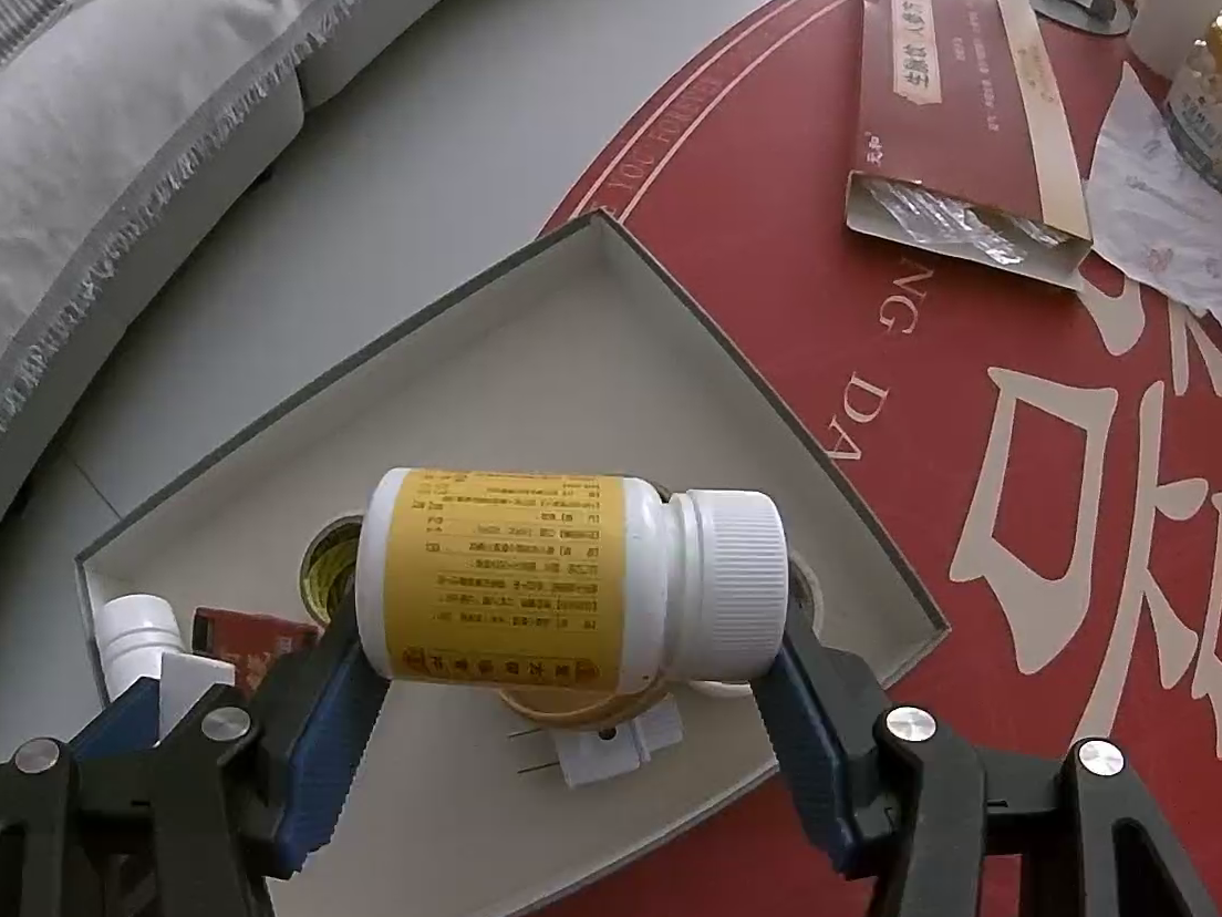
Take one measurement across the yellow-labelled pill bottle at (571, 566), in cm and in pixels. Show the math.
Physical size ≈ 3.1 cm
Edges: (567, 688), (575, 475)
Size in pixels = √((575 − 567)² + (688 − 475)²) = 213 px
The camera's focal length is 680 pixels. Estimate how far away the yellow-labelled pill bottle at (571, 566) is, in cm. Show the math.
Depth = focal length × physical size / size in pixels = 680 × 3.1 / 213 = 9.9 cm
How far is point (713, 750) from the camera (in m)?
0.21
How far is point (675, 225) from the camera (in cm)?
30.9
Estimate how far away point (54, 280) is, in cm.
59.0
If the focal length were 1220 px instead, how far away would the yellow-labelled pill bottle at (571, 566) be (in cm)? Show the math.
Depth = focal length × physical size / size in pixels = 1220 × 3.1 / 213 = 17.8 cm
